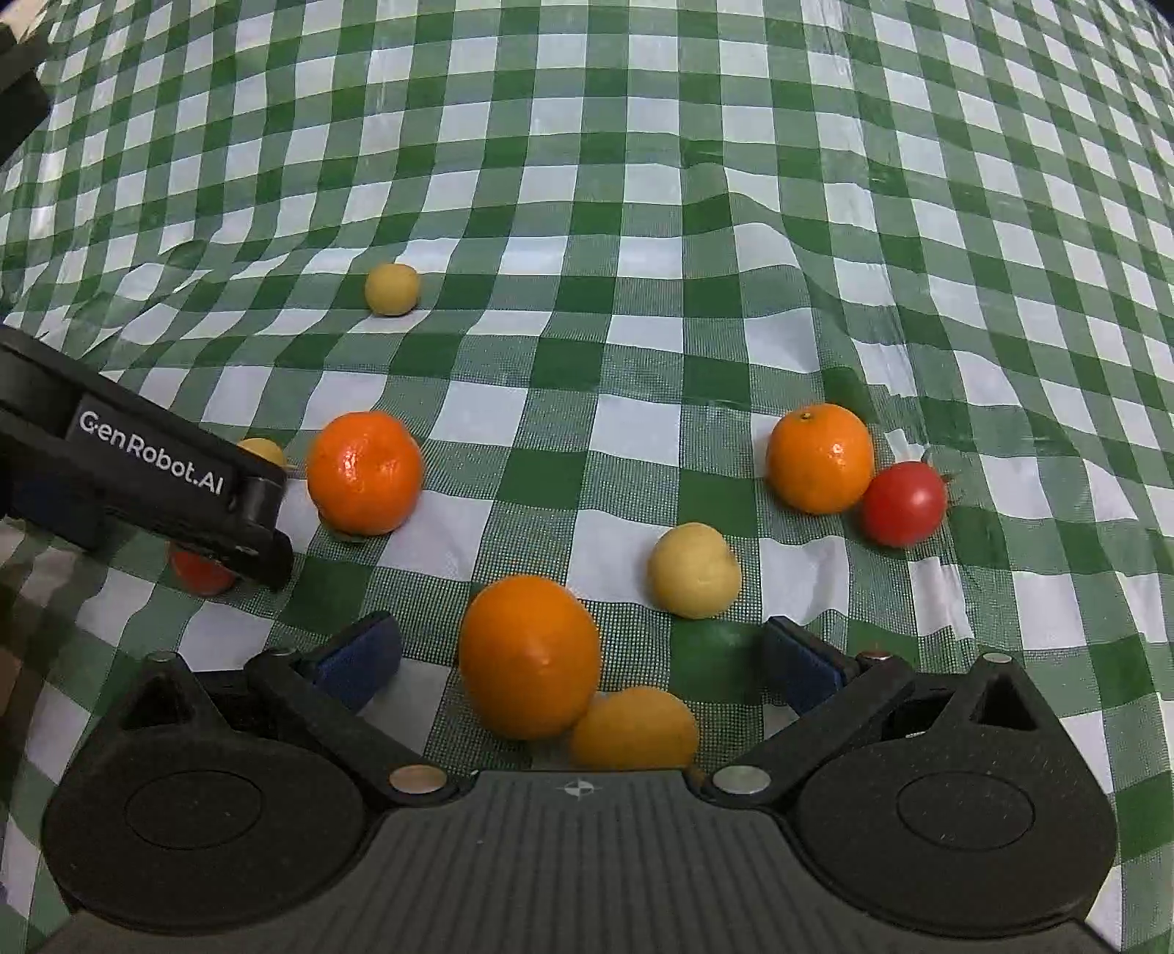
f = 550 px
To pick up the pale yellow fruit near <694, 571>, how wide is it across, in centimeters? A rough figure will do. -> 3 cm
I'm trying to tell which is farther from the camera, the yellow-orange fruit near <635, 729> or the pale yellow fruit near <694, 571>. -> the pale yellow fruit
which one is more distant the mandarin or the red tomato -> the red tomato
